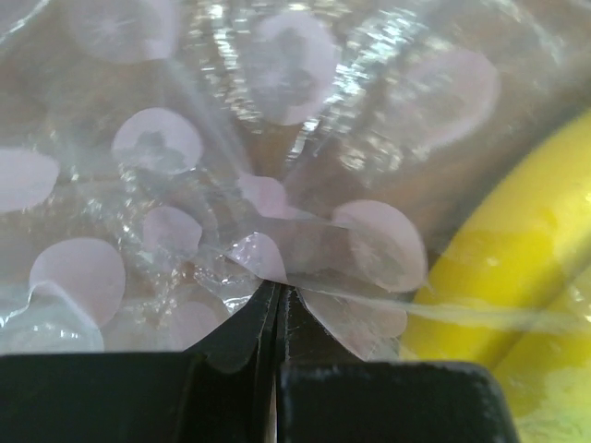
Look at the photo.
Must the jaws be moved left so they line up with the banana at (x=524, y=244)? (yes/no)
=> No.
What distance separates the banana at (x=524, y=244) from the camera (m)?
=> 0.100m.
